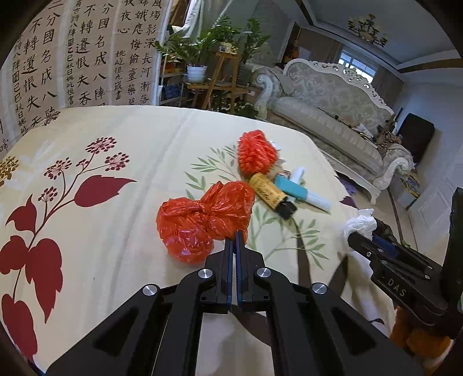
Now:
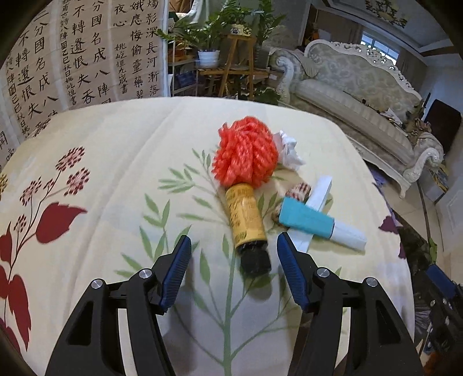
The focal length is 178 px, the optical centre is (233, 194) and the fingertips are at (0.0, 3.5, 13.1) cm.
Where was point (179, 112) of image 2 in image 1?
[194, 121]
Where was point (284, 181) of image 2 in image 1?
[274, 170]
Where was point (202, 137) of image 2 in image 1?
[215, 140]
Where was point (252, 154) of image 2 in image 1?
[265, 155]
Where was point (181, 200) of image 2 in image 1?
[211, 176]
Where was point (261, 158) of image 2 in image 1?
[270, 157]
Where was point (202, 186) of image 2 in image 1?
[223, 169]
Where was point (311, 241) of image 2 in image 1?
[294, 202]
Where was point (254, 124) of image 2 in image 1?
[261, 135]
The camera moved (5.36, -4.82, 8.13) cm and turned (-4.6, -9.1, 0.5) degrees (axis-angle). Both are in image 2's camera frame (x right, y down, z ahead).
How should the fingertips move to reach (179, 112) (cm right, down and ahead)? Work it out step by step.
Match in image 1: (194, 121)
Lens distortion: noticeable, but triangulation still works here
With the camera's turn undone = (194, 121) rotated by (4.6, 9.1, -0.5) degrees = (221, 106)
Disparity in x = 221 - 179 = 42 px
Pixels from centre = 221 - 233 = -12 px
Depth = (focal length * move right - pixels from centre * move ahead) / disparity = (178 * 5.36 - (-12) * 8.13) / 42 = (954.08 - (-97.56)) / 42 = 1051.64 / 42 = 25.0 cm
Right of the camera ≈ -8.5 cm
Down from the camera ≈ -12.9 cm
Offset = (right, down, depth) - fingertips = (-8.5, -12.9, 25.0) - (0.0, 3.5, 13.1) = (-8.5, -16.4, 11.9) cm
Between the fingers? no
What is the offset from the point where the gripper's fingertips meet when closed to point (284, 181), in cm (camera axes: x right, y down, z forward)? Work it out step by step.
Match in image 1: (274, 170)
Lens distortion: small
With the camera's turn undone = (274, 170) rotated by (4.6, 9.1, -0.5) degrees = (306, 153)
Disparity in y = 153 - 181 = -28 px
Pixels from centre = 153 - 194 = -41 px
Depth = (focal length * move down - pixels from centre * move ahead) / disparity = (178 * (-4.82) - (-41) * 8.13) / (-28) = (-857.96 - (-333.33)) / (-28) = -524.63 / (-28) = 18.7 cm
Right of the camera = (x - centre x) * depth / focal length = (284 - 233) * 18.7 / 178 = 5.4 cm
Down from the camera = (y - centre y) * depth / focal length = (181 - 194) * 18.7 / 178 = -1.4 cm
Offset = (right, down, depth) - fingertips = (5.4, -1.4, 18.7) - (0.0, 3.5, 13.1) = (5.4, -4.9, 5.6) cm
Between the fingers? no
